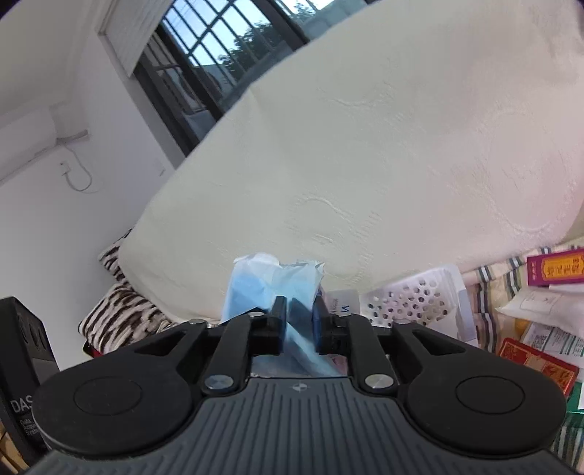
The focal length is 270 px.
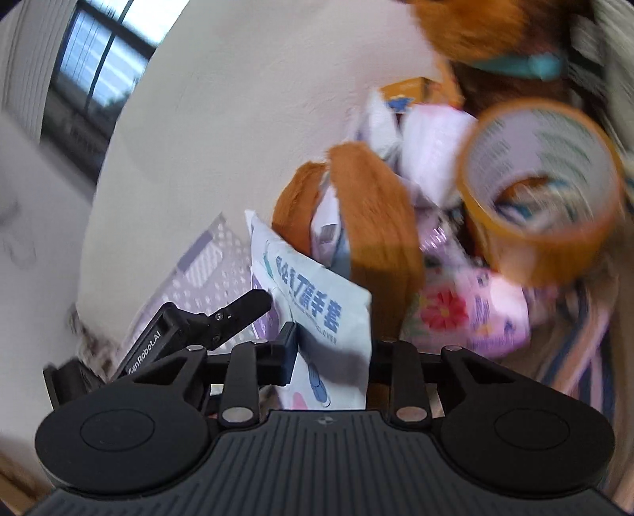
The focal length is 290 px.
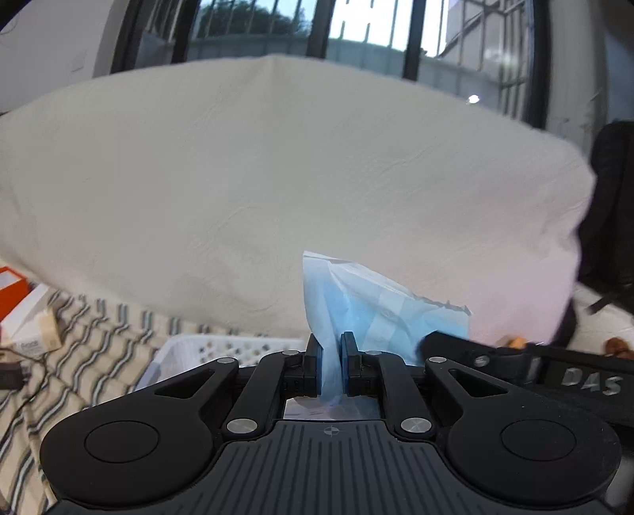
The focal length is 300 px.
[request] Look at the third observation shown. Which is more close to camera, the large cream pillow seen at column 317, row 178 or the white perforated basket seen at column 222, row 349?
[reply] The white perforated basket is in front.
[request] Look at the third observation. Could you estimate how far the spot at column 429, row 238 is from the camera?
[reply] Around 17.3 in.
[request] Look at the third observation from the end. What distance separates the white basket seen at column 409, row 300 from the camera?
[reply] The white basket seen at column 409, row 300 sits about 11.6 in away.
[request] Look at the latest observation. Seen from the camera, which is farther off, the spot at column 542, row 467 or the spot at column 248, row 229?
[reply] The spot at column 248, row 229 is more distant.
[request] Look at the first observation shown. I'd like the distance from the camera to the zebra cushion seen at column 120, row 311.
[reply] Roughly 46.4 in from the viewpoint.
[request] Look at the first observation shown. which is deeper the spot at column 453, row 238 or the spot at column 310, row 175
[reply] The spot at column 310, row 175 sits farther back.
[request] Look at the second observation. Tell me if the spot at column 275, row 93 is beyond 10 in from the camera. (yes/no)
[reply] Yes.
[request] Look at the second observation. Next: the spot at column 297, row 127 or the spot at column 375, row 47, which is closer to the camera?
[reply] The spot at column 375, row 47 is in front.
